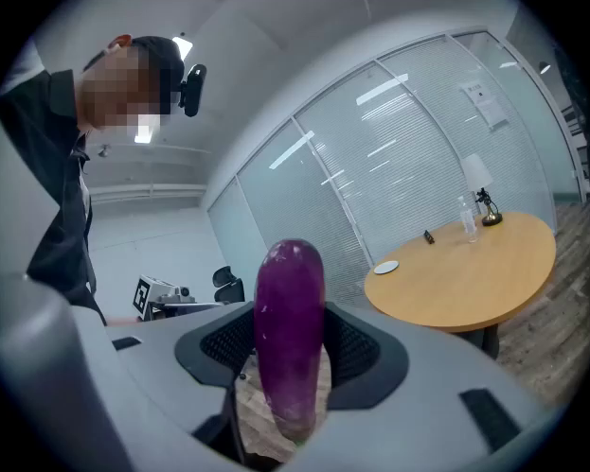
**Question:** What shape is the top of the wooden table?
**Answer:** Round or oval

**Question:** If I'm looking through this camera, how far away is the small white plate at <385, 268> (feet)? Format: JSON
**Answer:** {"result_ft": 2.5}

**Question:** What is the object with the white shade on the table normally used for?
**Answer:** It is normally used to give light.

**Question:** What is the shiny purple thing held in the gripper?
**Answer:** An eggplant

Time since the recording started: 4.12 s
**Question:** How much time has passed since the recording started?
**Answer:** 4.12 s have passed since the recording started.

**Question:** Could you tell me how far apart the small white plate at <385, 268> and the eggplant at <289, 326> really are (feet)? Format: JSON
**Answer:** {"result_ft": 3.0}

